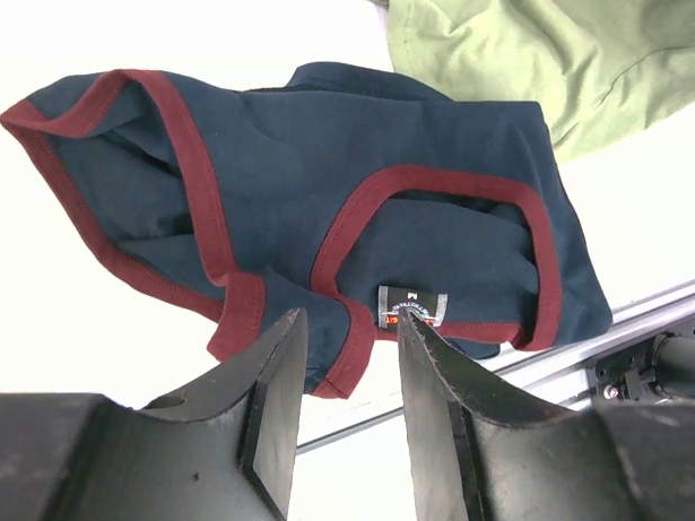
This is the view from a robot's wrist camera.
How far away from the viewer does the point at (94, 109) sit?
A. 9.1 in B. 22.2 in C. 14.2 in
A

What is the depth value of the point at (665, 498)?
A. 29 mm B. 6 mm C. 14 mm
A

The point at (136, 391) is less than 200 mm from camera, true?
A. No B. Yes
A

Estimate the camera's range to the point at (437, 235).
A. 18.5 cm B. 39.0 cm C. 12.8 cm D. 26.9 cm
D

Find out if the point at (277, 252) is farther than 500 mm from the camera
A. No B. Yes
A

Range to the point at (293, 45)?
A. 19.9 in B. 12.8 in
B

